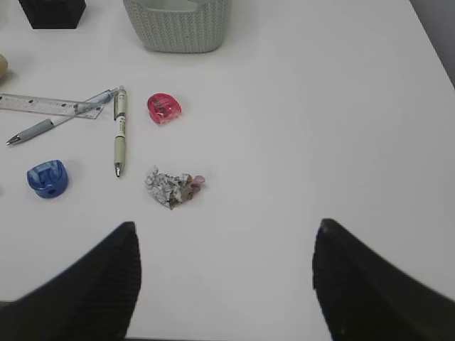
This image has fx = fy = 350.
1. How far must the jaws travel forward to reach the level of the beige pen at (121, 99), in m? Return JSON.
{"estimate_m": 0.356}
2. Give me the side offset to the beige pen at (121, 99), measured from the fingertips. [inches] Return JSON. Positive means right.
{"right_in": -5.2}
